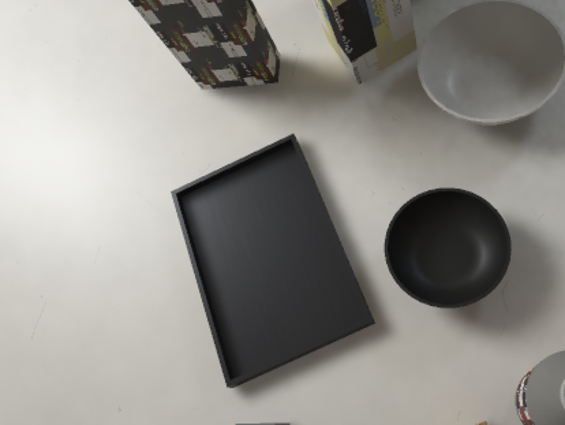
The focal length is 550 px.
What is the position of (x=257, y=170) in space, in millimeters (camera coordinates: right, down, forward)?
(-25, -43, 570)

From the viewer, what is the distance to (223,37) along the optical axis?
1.760ft

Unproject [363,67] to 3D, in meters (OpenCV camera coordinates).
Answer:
(0.082, -0.146, 0.550)

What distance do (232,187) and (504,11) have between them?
319mm

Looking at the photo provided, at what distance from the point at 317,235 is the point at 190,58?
0.225 meters

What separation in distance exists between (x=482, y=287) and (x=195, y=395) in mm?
270

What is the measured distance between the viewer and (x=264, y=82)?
604mm

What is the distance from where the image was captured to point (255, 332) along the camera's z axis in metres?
0.511

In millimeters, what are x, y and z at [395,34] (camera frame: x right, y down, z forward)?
(110, -173, 528)

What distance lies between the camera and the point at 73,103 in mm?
683

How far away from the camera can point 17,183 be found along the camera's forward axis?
66.5 cm

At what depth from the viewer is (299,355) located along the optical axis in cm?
48.7

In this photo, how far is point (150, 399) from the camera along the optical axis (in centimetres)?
52.5

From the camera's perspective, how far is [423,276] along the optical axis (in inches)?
18.80

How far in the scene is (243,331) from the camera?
1.691 ft
